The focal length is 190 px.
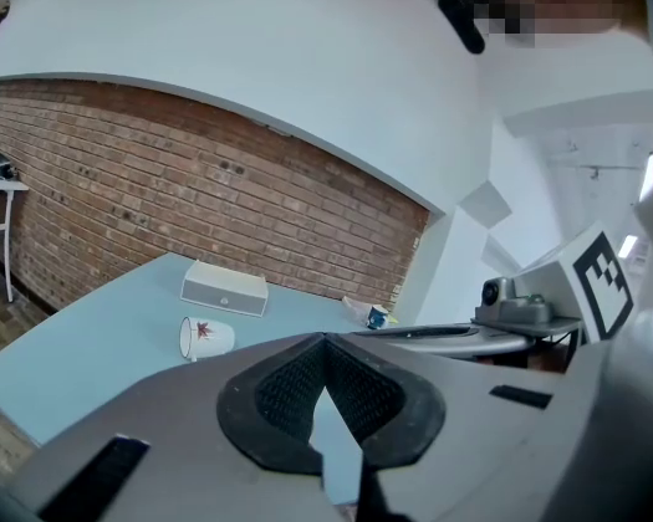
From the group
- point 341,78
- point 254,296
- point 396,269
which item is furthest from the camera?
point 396,269

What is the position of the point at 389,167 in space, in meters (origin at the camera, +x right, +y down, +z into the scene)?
(0.286, -0.414, 0.753)

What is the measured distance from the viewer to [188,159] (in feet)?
1.99

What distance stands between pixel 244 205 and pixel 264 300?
43.6 cm

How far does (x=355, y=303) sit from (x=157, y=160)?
1136 mm

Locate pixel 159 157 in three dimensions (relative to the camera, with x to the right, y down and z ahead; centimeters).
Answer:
(-70.8, -42.9, 55.9)

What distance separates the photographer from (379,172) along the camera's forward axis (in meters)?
0.77

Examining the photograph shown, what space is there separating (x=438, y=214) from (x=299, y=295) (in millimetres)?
882

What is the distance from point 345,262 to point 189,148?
2.922 ft

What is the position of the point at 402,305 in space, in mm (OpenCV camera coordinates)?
(445, 263, 1062)

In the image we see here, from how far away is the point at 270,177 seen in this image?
2.417 feet

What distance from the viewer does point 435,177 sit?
84.1 cm

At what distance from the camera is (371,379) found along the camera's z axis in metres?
0.07

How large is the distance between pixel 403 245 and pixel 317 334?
40.96 inches

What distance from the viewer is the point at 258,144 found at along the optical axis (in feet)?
2.24

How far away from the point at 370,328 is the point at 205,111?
116.8cm

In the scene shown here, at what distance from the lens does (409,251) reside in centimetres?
106.4

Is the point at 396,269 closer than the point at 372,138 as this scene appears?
No

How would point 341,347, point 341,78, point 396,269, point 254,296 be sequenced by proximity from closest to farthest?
point 341,347 < point 254,296 < point 341,78 < point 396,269

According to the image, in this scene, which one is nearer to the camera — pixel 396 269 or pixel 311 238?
pixel 311 238

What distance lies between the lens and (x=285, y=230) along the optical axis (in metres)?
0.81

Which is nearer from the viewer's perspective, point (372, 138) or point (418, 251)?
point (372, 138)

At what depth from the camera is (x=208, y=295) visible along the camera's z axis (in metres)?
0.46
